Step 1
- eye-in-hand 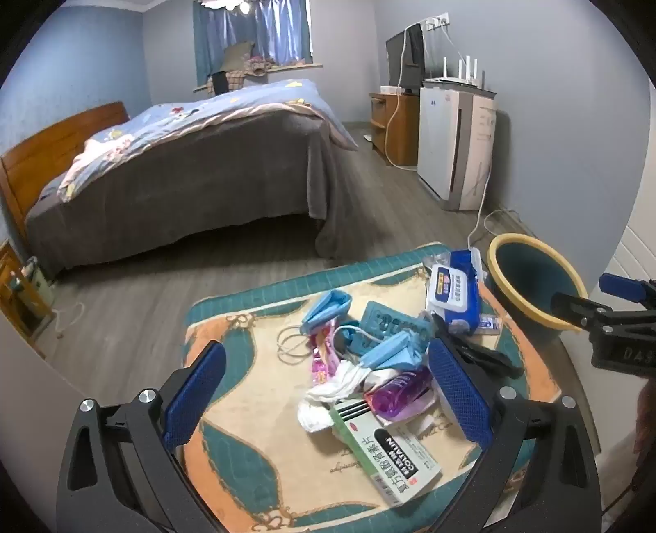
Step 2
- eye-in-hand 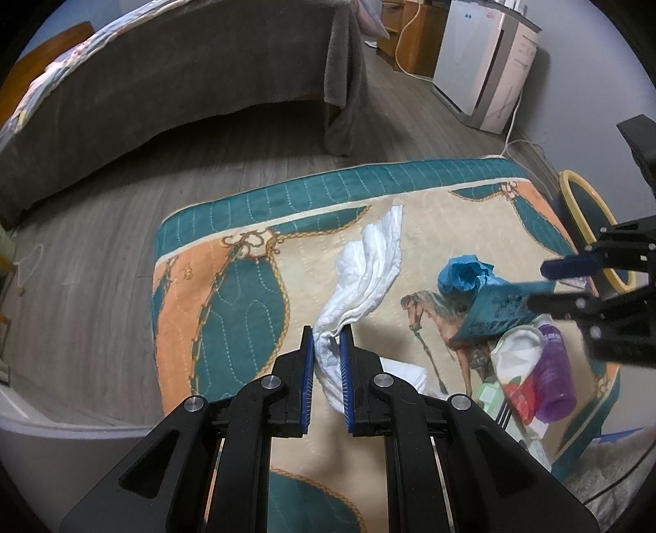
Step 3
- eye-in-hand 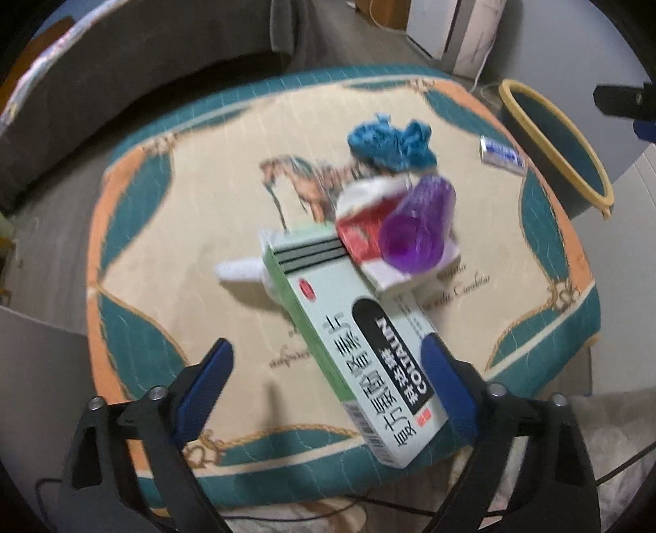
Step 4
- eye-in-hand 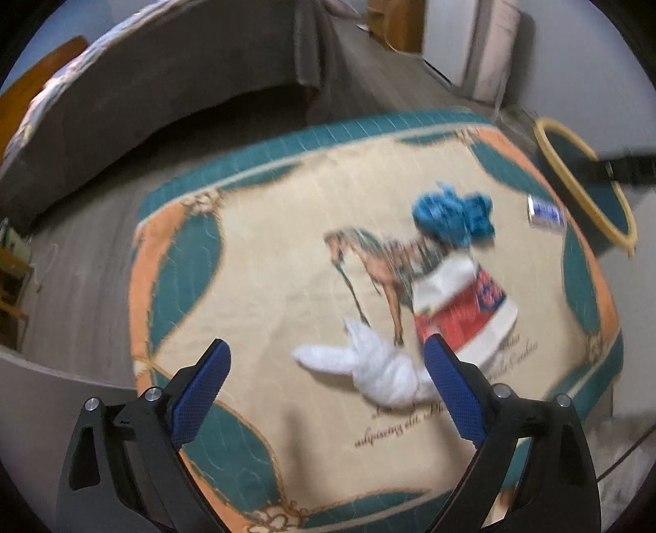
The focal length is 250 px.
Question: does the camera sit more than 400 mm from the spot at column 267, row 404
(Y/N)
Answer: N

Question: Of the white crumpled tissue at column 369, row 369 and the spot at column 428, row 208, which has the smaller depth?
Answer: Comparing the white crumpled tissue at column 369, row 369 and the spot at column 428, row 208, the smaller distance from the camera belongs to the white crumpled tissue at column 369, row 369.

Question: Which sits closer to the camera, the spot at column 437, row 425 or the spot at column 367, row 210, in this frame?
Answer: Depth-wise, of the spot at column 437, row 425 and the spot at column 367, row 210, the nearer is the spot at column 437, row 425.

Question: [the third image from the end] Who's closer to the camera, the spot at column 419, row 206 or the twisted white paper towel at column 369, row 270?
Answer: Out of the spot at column 419, row 206 and the twisted white paper towel at column 369, row 270, closest to the camera is the twisted white paper towel at column 369, row 270.

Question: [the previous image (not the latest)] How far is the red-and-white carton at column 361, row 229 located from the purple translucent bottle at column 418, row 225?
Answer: Taking depth into account, the red-and-white carton at column 361, row 229 and the purple translucent bottle at column 418, row 225 are 33 mm apart.

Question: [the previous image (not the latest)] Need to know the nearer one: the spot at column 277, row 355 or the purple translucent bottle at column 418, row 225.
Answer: Comparing the spot at column 277, row 355 with the purple translucent bottle at column 418, row 225, the nearer to the camera is the purple translucent bottle at column 418, row 225.

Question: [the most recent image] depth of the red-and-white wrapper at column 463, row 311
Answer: The red-and-white wrapper at column 463, row 311 sits 159 mm from the camera.

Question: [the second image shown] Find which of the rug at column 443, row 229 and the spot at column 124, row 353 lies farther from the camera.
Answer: Between the rug at column 443, row 229 and the spot at column 124, row 353, the greater distance from the camera belongs to the spot at column 124, row 353.

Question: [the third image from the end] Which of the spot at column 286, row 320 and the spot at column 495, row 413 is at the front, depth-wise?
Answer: Comparing how far the spot at column 286, row 320 and the spot at column 495, row 413 are from the camera, the nearer is the spot at column 495, row 413.

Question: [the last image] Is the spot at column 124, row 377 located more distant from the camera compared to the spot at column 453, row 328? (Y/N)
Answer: Y

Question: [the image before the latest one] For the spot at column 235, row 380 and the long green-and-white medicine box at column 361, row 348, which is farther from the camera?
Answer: Of the pair the spot at column 235, row 380 and the long green-and-white medicine box at column 361, row 348, the one farther out is the spot at column 235, row 380.

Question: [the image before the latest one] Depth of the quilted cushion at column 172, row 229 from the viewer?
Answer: The quilted cushion at column 172, row 229 is at a depth of 182 mm.

